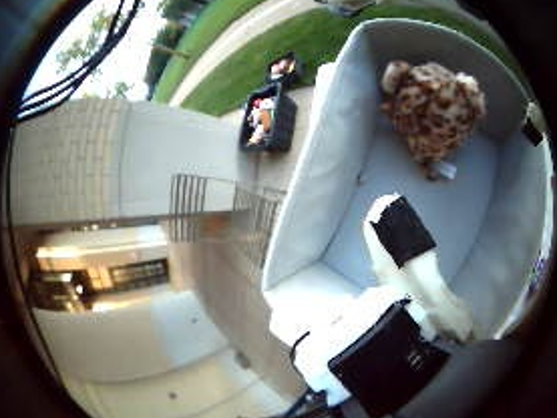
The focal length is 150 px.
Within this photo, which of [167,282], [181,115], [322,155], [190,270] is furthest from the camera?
[167,282]

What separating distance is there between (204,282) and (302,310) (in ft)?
10.939

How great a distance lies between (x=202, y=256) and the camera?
2.693m

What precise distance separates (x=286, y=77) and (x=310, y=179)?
4.966 feet

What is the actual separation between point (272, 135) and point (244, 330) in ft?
8.579

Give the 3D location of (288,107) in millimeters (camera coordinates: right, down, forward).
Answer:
(81, -821, 1092)

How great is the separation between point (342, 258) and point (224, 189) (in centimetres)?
122.5

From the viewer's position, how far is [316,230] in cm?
20.0

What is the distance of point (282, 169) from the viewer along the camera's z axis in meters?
1.310

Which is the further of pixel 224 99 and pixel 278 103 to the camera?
pixel 224 99

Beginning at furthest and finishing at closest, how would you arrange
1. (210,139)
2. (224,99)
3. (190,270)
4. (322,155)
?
(190,270), (224,99), (210,139), (322,155)

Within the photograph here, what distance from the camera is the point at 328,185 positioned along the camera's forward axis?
171mm

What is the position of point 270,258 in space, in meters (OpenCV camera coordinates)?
(-0.009, 0.052, 0.158)

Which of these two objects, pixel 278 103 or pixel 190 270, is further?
pixel 190 270

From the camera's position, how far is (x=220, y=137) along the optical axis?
1.164m

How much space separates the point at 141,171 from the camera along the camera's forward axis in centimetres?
78.8

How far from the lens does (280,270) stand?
0.180 m

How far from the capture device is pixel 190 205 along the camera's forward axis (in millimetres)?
1006

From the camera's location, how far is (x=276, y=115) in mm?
997

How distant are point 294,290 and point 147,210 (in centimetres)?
115.7

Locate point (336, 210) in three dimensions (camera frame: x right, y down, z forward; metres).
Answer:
(0.085, 0.002, 0.216)

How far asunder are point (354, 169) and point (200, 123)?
124.8 cm

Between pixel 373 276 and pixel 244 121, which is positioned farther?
pixel 244 121
